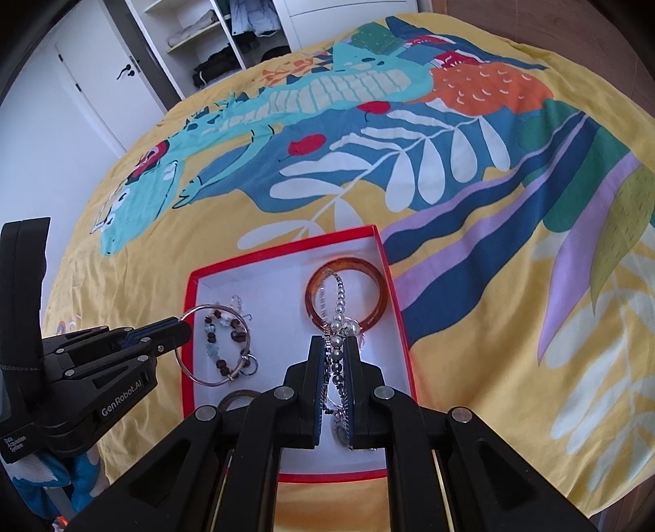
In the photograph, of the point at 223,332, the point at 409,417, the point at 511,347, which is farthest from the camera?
the point at 223,332

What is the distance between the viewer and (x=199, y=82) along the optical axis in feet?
3.39

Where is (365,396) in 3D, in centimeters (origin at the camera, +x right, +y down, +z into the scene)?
(1.1, 4.0, 8.1)

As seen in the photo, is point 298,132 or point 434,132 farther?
point 298,132

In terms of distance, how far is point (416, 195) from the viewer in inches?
10.41

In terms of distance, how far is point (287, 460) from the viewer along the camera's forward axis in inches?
7.08

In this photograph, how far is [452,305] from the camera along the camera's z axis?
0.21 m

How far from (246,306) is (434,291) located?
188mm

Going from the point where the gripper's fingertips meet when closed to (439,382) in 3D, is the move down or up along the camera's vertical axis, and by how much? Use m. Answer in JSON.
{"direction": "down", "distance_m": 0.048}

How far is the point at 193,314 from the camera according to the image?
0.24m

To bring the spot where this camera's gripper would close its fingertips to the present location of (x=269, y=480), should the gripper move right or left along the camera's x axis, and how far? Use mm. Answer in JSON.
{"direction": "left", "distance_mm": 17}

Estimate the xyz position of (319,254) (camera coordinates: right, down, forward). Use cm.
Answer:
(-1.4, -2.5, 24.7)

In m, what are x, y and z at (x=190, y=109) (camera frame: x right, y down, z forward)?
(-0.569, -0.676, 0.718)

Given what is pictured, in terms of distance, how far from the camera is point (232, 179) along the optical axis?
35.9cm

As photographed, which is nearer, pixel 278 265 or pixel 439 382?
pixel 439 382

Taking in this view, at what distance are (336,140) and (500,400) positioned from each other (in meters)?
0.38

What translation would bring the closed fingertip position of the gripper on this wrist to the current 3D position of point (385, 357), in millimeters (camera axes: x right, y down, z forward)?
(43, 29, 73)

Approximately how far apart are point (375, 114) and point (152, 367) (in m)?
0.44

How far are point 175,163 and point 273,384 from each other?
1.856 feet

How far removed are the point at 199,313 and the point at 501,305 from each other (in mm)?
298

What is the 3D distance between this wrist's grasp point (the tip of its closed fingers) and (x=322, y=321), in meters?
0.09

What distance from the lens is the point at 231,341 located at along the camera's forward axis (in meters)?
0.24

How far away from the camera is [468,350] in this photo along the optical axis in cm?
18.5

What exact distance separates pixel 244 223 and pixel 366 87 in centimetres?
38.9

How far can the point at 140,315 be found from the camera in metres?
0.30

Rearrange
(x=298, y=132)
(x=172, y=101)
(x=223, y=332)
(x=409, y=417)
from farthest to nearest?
(x=172, y=101), (x=298, y=132), (x=223, y=332), (x=409, y=417)

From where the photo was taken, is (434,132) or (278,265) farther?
(434,132)
